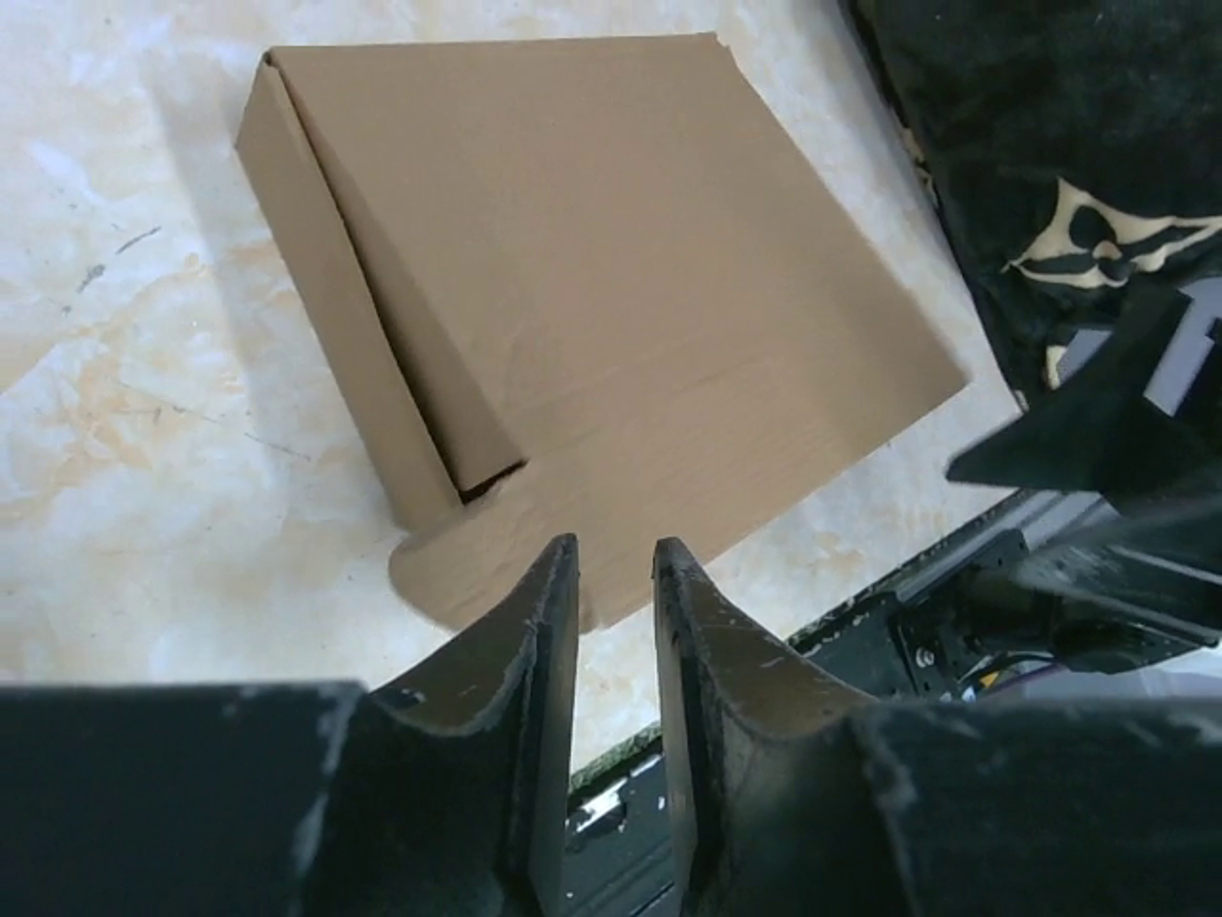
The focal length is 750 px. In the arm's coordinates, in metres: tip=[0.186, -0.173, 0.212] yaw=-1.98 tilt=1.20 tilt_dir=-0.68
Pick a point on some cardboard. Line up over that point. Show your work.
Cardboard: at (596, 304)
Spot straight below the gripper: (420, 590)
Error right in the image ≈ 0.059 m
Error up in the image ≈ 0.113 m
Image right, in the arm's axes = (cos(yaw), sin(yaw)) = (cos(-1.98), sin(-1.98)) = (-0.398, -0.917)
Image up, in the arm's axes = (-sin(yaw), cos(yaw)) = (0.917, -0.398)
Move = error right · image right + error up · image up = 0.059 · (-0.398, -0.917) + 0.113 · (0.917, -0.398) = (0.080, -0.099) m
Goal = tip + move = (0.186, -0.173) + (0.080, -0.099) = (0.266, -0.272) m
Length of the move = √(0.080² + (-0.099)²) = 0.127 m
Already lined up (within 0.02 m)? 0.127 ≥ 0.02, so no
